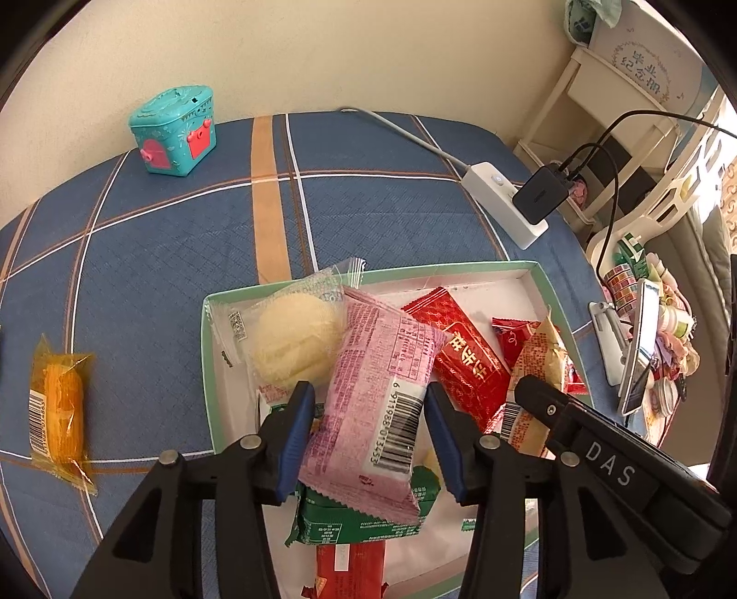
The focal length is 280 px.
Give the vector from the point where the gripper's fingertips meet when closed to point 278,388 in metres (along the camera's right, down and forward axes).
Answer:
(-0.047, 0.003, 0.011)

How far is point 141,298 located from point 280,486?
0.663 feet

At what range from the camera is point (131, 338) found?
162 mm

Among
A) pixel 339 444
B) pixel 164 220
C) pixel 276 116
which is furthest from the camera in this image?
pixel 276 116

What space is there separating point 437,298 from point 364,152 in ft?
0.647

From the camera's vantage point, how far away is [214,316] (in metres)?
0.160

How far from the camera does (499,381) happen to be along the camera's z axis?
0.646ft

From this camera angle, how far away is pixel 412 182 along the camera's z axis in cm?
28.4

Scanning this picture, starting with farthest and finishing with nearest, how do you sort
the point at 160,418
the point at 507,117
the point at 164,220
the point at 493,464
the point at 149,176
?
the point at 507,117, the point at 149,176, the point at 164,220, the point at 160,418, the point at 493,464

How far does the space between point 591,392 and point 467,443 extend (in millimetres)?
274

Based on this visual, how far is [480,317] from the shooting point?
23.3 centimetres

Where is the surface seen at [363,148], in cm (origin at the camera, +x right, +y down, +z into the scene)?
(-0.5, -20.0, 29.4)

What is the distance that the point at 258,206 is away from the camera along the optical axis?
0.227 metres

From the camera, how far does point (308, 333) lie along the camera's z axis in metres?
0.147

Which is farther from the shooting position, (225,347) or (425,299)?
(425,299)

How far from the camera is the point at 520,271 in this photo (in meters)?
0.250

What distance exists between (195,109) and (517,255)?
1.236 feet

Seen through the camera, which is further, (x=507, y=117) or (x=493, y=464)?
(x=507, y=117)

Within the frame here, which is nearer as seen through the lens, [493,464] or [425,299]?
[493,464]

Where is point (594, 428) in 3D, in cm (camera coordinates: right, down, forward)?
(7.1, 3.5, 6.2)

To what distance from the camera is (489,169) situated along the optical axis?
0.294 meters

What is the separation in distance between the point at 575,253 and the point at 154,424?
0.509 meters

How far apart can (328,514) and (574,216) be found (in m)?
0.550

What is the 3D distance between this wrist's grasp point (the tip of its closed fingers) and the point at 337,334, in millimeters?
37

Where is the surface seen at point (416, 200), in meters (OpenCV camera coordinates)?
(0.051, -0.120, 0.274)

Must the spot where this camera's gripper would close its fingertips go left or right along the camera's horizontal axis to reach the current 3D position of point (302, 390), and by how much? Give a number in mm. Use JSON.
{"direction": "left", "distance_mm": 25}

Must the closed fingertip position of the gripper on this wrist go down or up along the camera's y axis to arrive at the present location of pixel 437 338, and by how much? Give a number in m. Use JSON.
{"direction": "up", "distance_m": 0.025}
